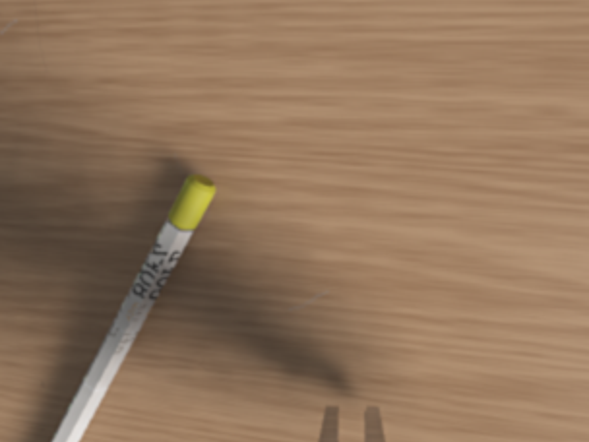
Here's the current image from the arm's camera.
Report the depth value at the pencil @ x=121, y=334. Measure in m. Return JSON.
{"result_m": 0.148}
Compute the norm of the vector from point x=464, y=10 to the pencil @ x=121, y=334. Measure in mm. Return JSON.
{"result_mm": 115}
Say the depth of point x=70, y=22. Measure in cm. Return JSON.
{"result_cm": 13.9}
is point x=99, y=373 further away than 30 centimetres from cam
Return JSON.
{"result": false}
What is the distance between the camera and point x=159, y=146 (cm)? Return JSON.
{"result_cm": 13.9}
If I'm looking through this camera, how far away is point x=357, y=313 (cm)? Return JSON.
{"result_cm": 13.1}
